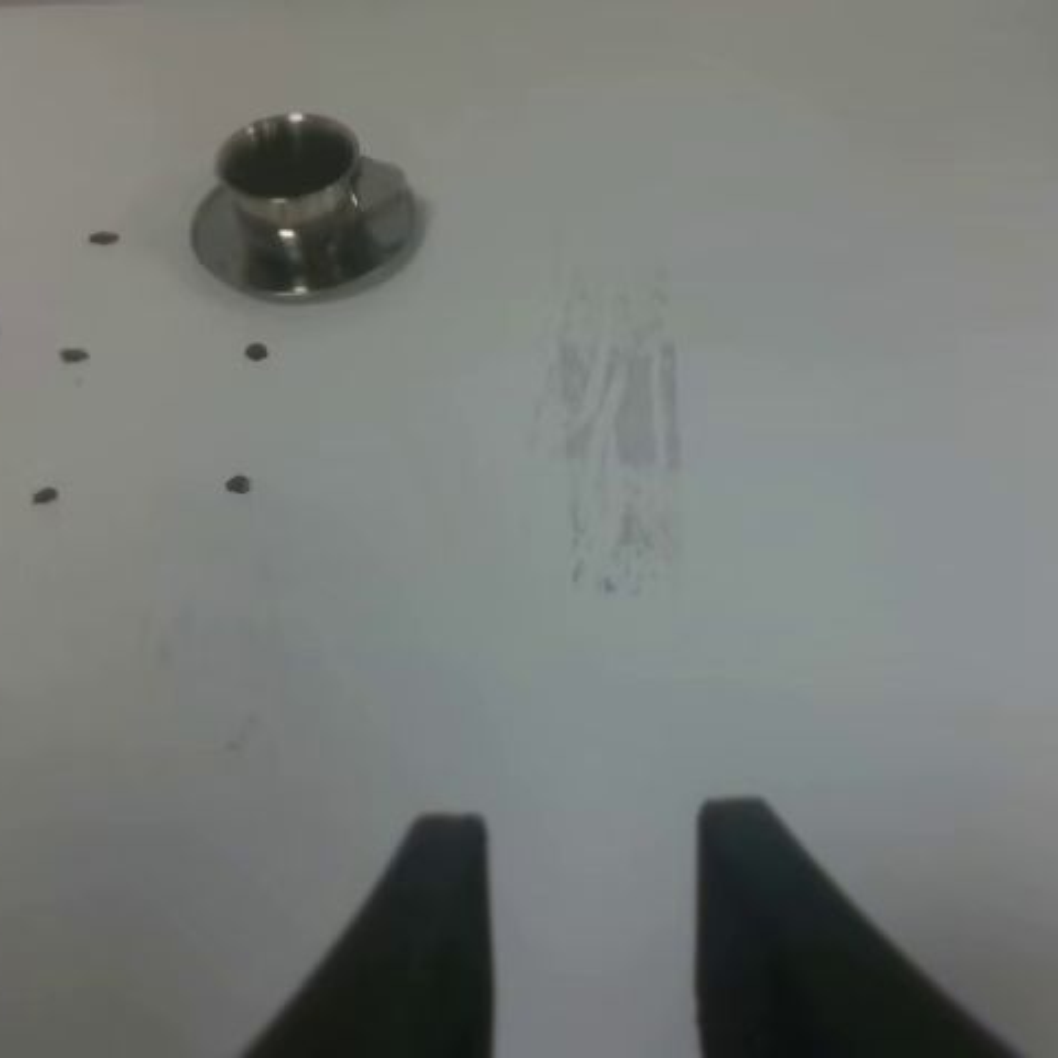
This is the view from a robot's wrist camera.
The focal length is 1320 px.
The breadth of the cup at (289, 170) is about 5.5 centimetres.
